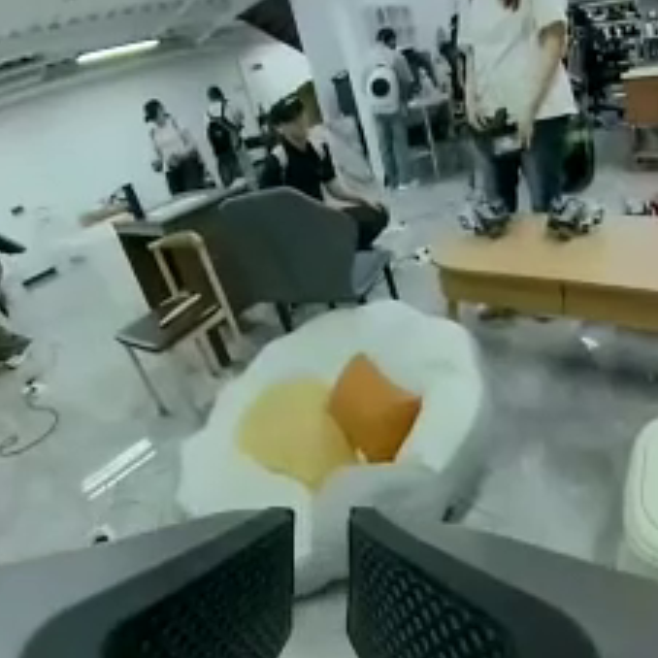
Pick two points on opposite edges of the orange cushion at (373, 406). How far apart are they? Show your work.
Actual span ≈ 17.4 cm
Edge pixels: (349, 439), (391, 383)
Span in pixels = √((391 - 349)² + (439 - 383)²) = 70 px
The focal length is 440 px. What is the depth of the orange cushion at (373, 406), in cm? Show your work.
Depth = focal length × actual span / span in pixels = 440 × 17.4 / 70 = 109.4 cm
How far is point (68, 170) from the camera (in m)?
4.83
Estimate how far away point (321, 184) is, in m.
2.52
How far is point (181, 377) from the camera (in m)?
2.10
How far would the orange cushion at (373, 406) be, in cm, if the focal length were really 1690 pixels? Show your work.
Depth = focal length × actual span / span in pixels = 1690 × 17.4 / 70 = 420.1 cm
